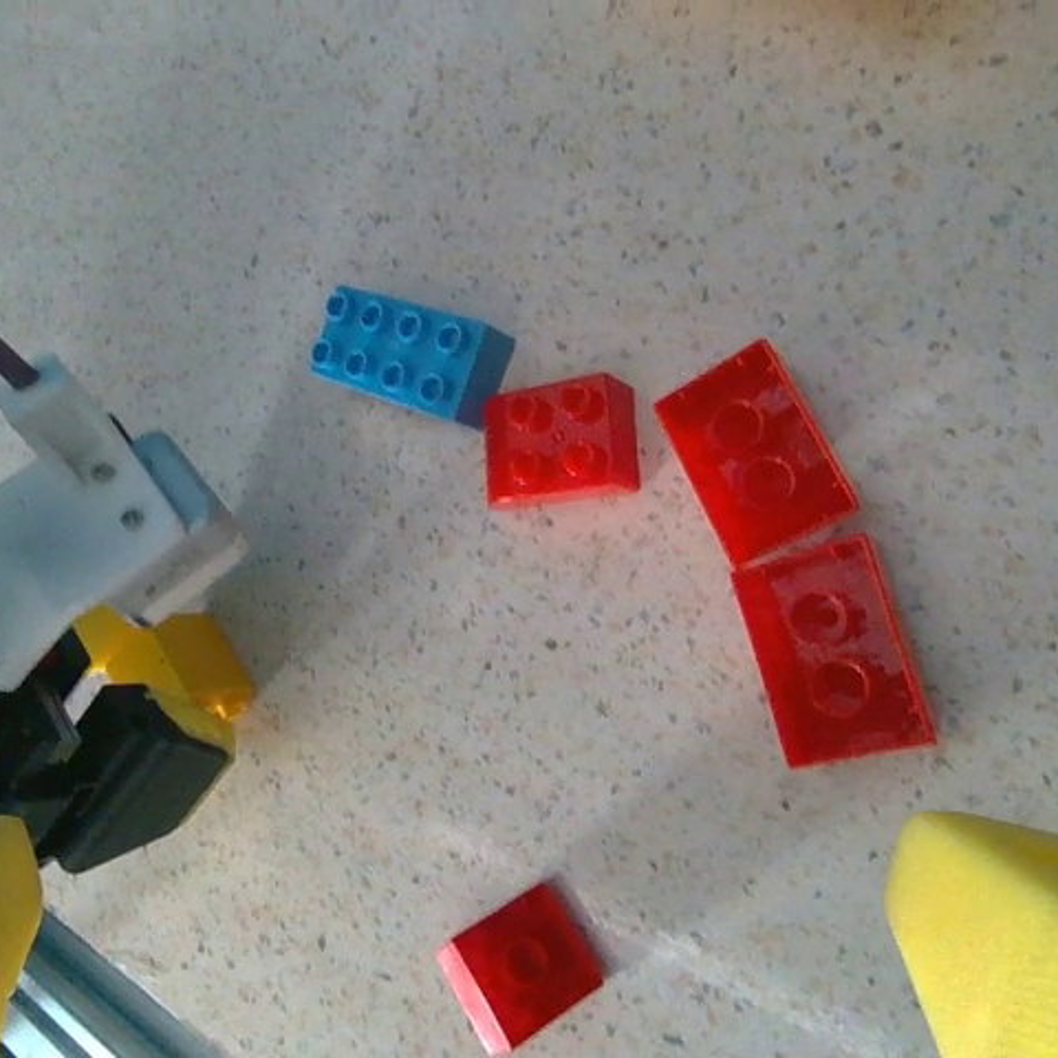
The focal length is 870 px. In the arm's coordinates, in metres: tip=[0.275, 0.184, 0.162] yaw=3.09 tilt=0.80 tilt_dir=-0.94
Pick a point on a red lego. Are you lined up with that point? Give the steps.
Red lego: pixel (768, 479)
Going straight down, the gripper lands at: (782, 736)
Offset right in the image: about 0.006 m
Offset up in the image: about 0.062 m
Image right, in the arm's axes = (cos(yaw), sin(yaw)) = (cos(3.09), sin(3.09)) = (-0.999, 0.052)
Image up, in the arm's axes = (-sin(yaw), cos(yaw)) = (-0.052, -0.999)
Move = offset right * image right + offset up * image up = 0.006 * (-0.999, 0.052) + 0.062 * (-0.052, -0.999) = (-0.009, -0.062) m
Goal = tip + move = (0.275, 0.184) + (-0.009, -0.062) = (0.266, 0.122) m
Length of the move = sqrt((-0.009)^2 + (-0.062)^2) = 0.063 m
Lined up (within 0.02 m)? 0.063 >= 0.02, so no
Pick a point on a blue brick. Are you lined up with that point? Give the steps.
Blue brick: pixel (430, 362)
Going straight down, the gripper lands at: (782, 736)
Offset right in the image: about -0.093 m
Offset up in the image: about 0.110 m
Image right, in the arm's axes = (cos(yaw), sin(yaw)) = (cos(3.09), sin(3.09)) = (-0.999, 0.052)
Image up, in the arm's axes = (-sin(yaw), cos(yaw)) = (-0.052, -0.999)
Move = offset right * image right + offset up * image up = -0.093 * (-0.999, 0.052) + 0.110 * (-0.052, -0.999) = (0.087, -0.115) m
Goal = tip + move = (0.275, 0.184) + (0.087, -0.115) = (0.362, 0.069) m
Length of the move = sqrt(0.087^2 + (-0.115)^2) = 0.144 m
Lined up (within 0.02 m)? 0.144 >= 0.02, so no
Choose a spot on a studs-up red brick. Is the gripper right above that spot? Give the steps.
Studs-up red brick: pixel (563, 439)
Going straight down, the gripper lands at: (782, 736)
Offset right in the image: about -0.049 m
Offset up in the image: about 0.080 m
Image right, in the arm's axes = (cos(yaw), sin(yaw)) = (cos(3.09), sin(3.09)) = (-0.999, 0.052)
Image up, in the arm's axes = (-sin(yaw), cos(yaw)) = (-0.052, -0.999)
Move = offset right * image right + offset up * image up = -0.049 * (-0.999, 0.052) + 0.080 * (-0.052, -0.999) = (0.045, -0.082) m
Goal = tip + move = (0.275, 0.184) + (0.045, -0.082) = (0.320, 0.102) m
Length of the move = sqrt(0.045^2 + (-0.082)^2) = 0.094 m
Lined up (within 0.02 m)? 0.094 >= 0.02, so no
